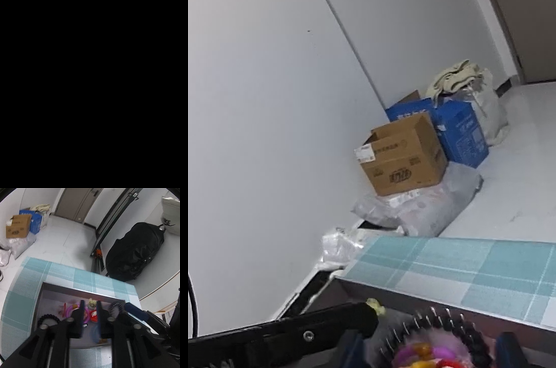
Between the surface at <499, 272> and the surface at <439, 58>, the one more in the foreground is the surface at <499, 272>.
The surface at <515, 311> appears at a camera distance of 19.5 cm.
In camera coordinates, the surface at <539, 184> has a depth of 101.7 cm.
The surface at <448, 211> has a depth from the camera of 104.8 cm.
Along the camera's viewing axis, the surface at <189, 172> is 83.6 cm out.
